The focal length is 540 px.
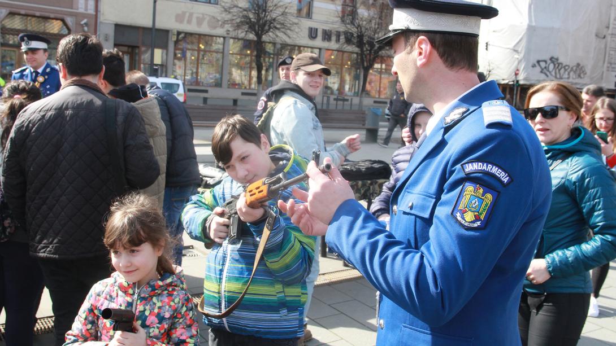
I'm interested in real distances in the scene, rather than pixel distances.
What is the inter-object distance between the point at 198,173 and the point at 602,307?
4.23 m

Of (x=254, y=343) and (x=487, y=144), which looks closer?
(x=487, y=144)

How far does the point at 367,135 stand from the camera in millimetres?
19047

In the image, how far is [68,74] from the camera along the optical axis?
3.22m

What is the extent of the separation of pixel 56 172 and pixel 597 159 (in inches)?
116

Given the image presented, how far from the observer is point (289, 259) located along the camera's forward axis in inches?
93.3

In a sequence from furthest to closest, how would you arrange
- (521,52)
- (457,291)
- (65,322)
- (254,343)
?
1. (521,52)
2. (65,322)
3. (254,343)
4. (457,291)

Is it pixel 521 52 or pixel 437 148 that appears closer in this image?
pixel 437 148

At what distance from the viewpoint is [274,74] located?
1411 inches

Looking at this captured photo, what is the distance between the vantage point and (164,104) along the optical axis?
4.70m

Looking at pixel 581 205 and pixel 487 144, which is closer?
pixel 487 144

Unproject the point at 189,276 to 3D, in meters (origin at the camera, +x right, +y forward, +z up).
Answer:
(-1.19, 5.45, -1.04)

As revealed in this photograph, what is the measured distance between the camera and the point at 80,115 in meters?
3.03

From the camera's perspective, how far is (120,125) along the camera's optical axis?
123 inches

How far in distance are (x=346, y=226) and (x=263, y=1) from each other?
31.2 metres

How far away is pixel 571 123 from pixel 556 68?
27.0 metres

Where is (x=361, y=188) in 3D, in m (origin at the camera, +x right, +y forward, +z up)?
(0.63, 6.33, -0.18)

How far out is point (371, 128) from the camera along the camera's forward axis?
18.9 metres

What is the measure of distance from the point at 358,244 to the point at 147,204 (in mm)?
1557

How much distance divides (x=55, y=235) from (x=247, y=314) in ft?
4.17

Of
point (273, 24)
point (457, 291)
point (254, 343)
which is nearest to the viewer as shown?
point (457, 291)

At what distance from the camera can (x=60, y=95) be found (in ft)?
10.1

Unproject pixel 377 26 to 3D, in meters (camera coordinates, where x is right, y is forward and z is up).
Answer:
(4.31, 33.66, 9.15)
